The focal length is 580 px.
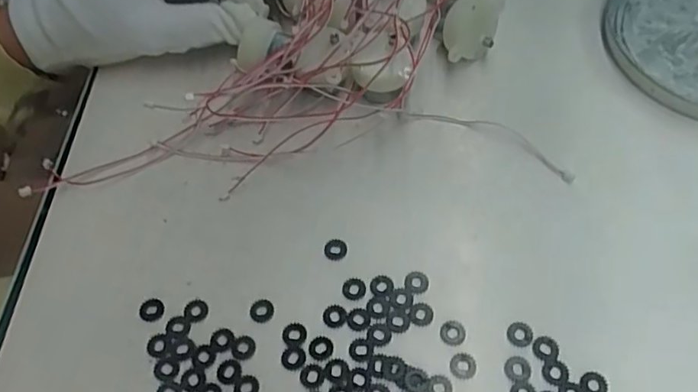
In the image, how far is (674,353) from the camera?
23.6cm

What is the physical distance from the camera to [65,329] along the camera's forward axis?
0.260 metres

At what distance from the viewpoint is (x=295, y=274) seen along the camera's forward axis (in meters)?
0.269

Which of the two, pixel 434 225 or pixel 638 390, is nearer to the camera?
pixel 638 390

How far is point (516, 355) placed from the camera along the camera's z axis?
0.799ft

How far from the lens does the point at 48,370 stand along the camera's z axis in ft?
0.823

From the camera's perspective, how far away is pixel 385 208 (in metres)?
0.283

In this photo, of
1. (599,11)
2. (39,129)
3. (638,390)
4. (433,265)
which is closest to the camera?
(638,390)

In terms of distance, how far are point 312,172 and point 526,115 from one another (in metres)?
0.115

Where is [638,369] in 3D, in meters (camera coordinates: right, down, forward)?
(0.118, 0.070, 0.235)

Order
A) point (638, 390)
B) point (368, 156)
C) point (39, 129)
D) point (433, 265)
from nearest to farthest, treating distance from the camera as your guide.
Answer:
point (638, 390), point (433, 265), point (368, 156), point (39, 129)

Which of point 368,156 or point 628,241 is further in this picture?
point 368,156

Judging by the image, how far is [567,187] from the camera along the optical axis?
28.3 centimetres

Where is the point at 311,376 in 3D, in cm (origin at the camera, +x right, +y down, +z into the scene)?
(-1.6, 7.6, 24.6)

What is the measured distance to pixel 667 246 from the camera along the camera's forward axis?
261 mm

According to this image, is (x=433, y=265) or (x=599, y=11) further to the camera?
(x=599, y=11)

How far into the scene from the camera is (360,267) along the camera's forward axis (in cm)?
26.7

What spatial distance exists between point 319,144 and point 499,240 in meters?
0.103

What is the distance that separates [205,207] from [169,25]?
10.4 centimetres

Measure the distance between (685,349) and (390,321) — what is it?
120mm

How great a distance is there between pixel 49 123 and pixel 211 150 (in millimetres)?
549

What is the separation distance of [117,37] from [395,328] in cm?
21.2

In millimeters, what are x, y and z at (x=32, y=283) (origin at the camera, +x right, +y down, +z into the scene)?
(-148, 41, 271)
